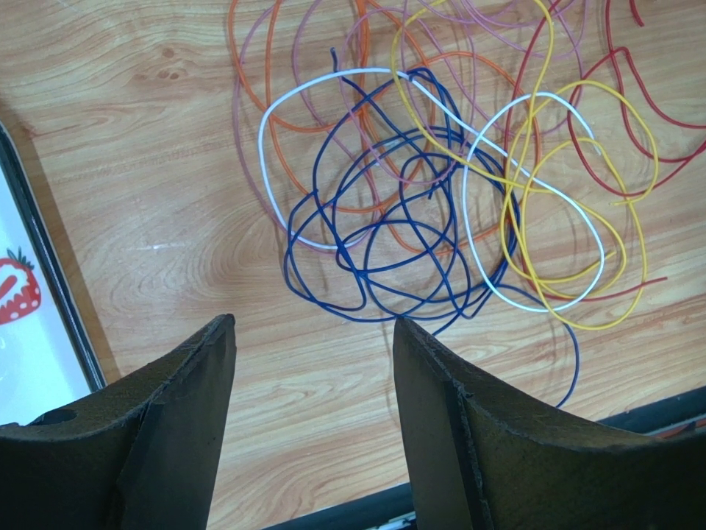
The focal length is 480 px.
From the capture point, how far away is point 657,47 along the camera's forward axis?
29.9 centimetres

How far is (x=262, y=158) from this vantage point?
0.771 feet

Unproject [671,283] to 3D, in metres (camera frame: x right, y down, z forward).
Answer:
(0.211, 0.012, 0.332)

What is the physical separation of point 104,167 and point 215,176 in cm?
5.6

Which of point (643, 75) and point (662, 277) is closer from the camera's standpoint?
point (643, 75)

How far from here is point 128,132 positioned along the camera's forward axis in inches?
9.21

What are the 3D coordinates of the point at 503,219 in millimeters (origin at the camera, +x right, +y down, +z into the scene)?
(89, -27, 293)

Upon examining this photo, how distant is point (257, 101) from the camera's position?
0.245 meters

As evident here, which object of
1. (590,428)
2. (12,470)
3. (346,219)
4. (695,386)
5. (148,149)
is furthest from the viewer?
(695,386)

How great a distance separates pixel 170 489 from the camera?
8.1 cm

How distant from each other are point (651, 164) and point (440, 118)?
0.475ft

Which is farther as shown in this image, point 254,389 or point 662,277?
point 662,277

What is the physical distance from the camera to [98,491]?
54 millimetres

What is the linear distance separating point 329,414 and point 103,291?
147 millimetres

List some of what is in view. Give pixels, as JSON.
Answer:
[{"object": "cables", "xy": [465, 210]}]

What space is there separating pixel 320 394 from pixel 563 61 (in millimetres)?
241

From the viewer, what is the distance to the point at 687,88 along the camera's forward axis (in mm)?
309

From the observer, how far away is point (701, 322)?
344 mm
